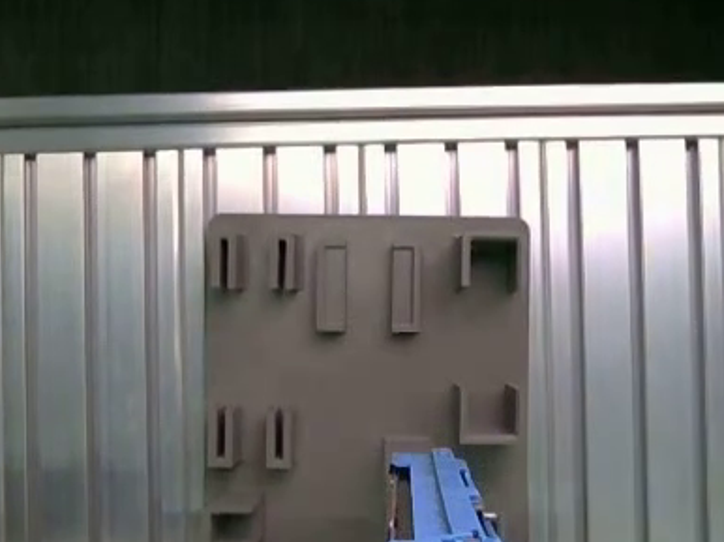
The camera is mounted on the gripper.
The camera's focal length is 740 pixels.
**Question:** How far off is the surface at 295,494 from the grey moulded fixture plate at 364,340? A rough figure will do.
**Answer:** 0.11 m

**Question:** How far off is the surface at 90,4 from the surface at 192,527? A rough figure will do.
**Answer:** 1.15 m

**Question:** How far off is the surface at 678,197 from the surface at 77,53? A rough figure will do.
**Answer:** 1.17 m

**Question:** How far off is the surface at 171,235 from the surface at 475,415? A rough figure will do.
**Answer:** 0.23 m

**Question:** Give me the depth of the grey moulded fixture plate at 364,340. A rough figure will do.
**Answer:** 0.47 m

